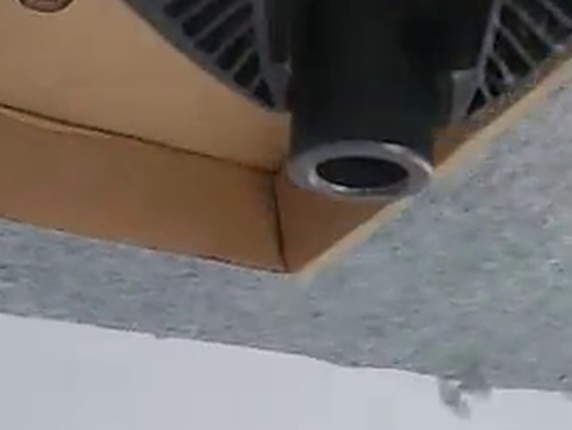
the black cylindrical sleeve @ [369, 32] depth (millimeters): 108
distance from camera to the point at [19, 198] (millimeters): 276
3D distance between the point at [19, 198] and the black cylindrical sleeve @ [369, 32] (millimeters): 189
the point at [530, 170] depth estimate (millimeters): 345
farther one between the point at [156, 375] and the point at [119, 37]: point at [156, 375]
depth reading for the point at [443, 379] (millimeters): 531
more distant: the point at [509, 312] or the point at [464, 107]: point at [509, 312]
